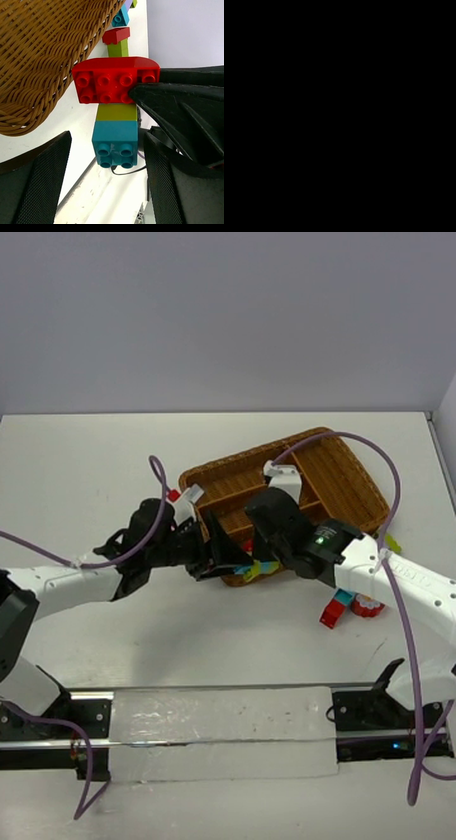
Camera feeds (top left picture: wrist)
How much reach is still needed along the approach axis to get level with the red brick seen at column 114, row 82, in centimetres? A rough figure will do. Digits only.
2
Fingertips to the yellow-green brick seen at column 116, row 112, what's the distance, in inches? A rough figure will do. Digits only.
1
